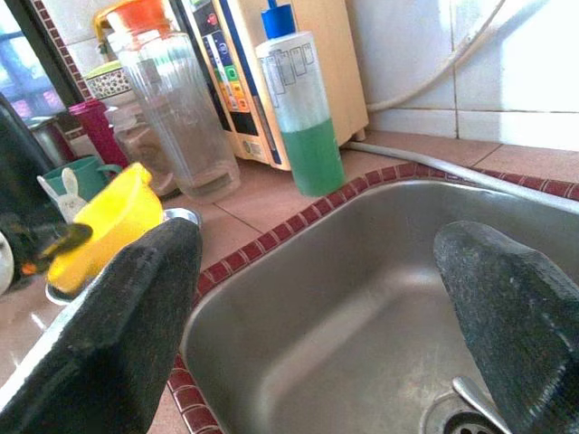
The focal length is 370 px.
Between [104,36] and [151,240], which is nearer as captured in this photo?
[151,240]

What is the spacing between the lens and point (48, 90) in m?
0.852

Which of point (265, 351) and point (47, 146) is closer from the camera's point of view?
point (265, 351)

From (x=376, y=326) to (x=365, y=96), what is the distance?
0.322 meters

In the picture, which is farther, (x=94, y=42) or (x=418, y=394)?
(x=94, y=42)

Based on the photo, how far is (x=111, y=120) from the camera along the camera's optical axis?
508 millimetres

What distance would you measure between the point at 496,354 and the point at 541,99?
1.212ft

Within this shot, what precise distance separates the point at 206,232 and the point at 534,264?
38.3cm

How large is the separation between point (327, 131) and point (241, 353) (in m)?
0.247

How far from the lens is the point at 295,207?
1.361 feet

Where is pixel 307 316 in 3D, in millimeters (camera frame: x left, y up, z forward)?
(-20, -119, 410)

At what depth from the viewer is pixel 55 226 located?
1.063 feet

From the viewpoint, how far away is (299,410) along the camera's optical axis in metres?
0.364

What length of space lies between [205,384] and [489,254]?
26.4 centimetres

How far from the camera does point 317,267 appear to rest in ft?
1.330

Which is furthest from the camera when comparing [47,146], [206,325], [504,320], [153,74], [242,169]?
[47,146]

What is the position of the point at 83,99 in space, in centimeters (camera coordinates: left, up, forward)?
(48.6, 26.4, 84.9)

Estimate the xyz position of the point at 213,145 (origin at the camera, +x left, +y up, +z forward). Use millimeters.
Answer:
(100, 88, 475)

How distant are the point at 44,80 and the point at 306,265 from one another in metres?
0.823

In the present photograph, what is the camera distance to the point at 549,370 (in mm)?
61

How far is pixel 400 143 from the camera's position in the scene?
1.575 feet

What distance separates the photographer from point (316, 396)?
373 mm

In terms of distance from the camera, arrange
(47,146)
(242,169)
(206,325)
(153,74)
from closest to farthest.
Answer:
(206,325), (153,74), (242,169), (47,146)
